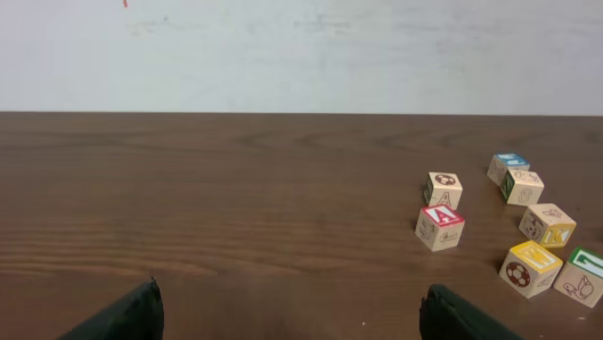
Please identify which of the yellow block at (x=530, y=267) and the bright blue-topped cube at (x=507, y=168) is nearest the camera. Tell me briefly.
the yellow block
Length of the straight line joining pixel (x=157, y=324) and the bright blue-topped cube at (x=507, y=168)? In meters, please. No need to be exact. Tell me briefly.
Somewhere around 0.43 m.
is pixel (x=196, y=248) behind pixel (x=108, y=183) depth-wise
no
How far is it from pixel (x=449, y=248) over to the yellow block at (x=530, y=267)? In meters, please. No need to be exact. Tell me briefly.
It's about 0.07 m.
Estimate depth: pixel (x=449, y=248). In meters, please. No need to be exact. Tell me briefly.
I'd estimate 0.35 m.
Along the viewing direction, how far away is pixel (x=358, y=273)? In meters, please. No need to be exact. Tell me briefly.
It's roughly 0.32 m from the lens.
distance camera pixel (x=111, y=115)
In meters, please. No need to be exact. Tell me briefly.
I'd say 0.58 m.
